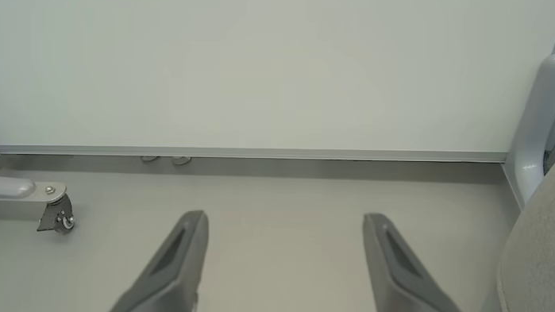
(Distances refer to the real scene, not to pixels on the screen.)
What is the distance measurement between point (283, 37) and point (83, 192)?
19.83 inches

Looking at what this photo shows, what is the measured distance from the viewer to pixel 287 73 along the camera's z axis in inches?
23.61

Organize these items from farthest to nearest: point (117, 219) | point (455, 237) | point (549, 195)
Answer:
point (117, 219)
point (455, 237)
point (549, 195)

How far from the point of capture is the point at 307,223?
2.131 ft

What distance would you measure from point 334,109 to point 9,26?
0.52 m

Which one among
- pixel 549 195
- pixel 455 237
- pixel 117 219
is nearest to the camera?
pixel 549 195

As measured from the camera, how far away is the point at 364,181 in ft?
2.37

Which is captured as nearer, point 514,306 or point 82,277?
point 514,306

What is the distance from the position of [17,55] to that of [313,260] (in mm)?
585

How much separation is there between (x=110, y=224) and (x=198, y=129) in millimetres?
236

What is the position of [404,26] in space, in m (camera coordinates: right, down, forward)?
(0.163, -0.164, 0.535)

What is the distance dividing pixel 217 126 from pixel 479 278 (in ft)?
1.53

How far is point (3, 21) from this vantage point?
0.62 meters

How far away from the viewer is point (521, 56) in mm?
531

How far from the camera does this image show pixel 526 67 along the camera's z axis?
536mm

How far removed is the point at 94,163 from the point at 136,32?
374mm

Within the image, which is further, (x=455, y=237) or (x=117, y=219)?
(x=117, y=219)

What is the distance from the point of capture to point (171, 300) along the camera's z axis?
78 mm

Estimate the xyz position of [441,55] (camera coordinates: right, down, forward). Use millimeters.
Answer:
(218, -132, 547)

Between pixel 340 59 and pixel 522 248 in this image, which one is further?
pixel 340 59

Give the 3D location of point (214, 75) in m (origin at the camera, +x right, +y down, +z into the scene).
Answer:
(-0.096, -0.120, 0.620)

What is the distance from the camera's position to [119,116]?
2.281ft

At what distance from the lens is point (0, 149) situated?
2.631 feet
